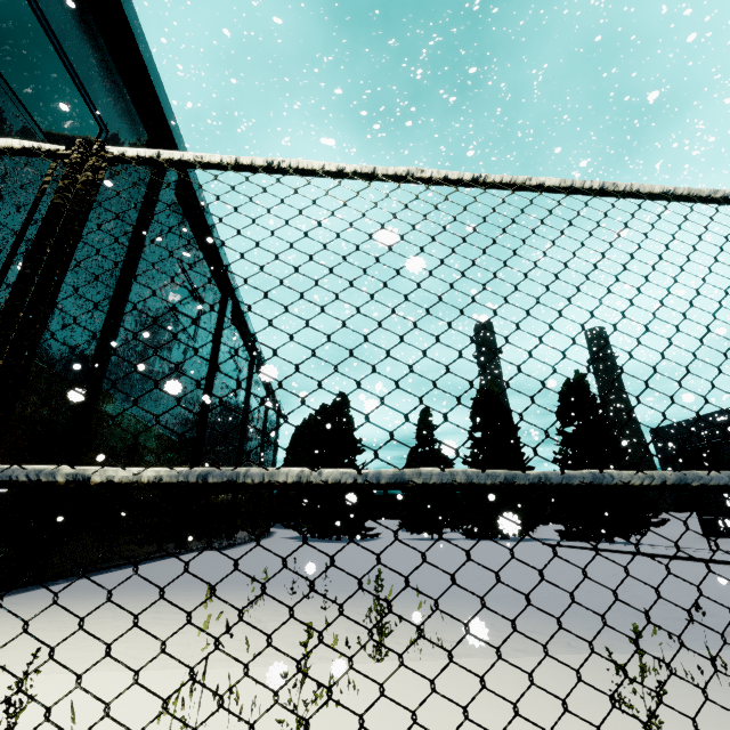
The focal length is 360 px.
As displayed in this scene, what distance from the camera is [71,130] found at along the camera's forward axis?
10.3 metres

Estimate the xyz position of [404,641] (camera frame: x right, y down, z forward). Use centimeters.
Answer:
(49, 343, 453)

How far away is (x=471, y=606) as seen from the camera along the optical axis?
6.45 metres

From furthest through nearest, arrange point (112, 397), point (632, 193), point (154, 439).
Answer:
point (154, 439), point (112, 397), point (632, 193)

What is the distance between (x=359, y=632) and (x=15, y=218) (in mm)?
11191

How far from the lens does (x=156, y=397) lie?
15.7 metres

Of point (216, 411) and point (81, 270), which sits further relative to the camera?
point (216, 411)

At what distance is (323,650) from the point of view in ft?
13.9

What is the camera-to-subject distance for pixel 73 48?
10.1 meters

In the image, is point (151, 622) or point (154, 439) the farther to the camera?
point (154, 439)

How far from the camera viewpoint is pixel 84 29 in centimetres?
1047

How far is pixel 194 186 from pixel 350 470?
18748mm

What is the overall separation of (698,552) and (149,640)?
2040cm

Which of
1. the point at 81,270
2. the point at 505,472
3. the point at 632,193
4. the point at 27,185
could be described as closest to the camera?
the point at 505,472

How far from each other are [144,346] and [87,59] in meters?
9.01

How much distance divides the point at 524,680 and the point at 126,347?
13.5 metres

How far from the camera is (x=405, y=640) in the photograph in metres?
4.58

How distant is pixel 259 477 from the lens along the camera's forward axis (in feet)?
4.22

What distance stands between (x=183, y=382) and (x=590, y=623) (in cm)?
1826

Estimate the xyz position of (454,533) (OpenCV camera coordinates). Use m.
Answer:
(13.78, 25.90, 56.19)

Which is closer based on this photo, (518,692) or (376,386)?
(518,692)

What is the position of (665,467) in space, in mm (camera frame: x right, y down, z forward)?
(57435, 19508, 69750)

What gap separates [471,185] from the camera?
2.00m
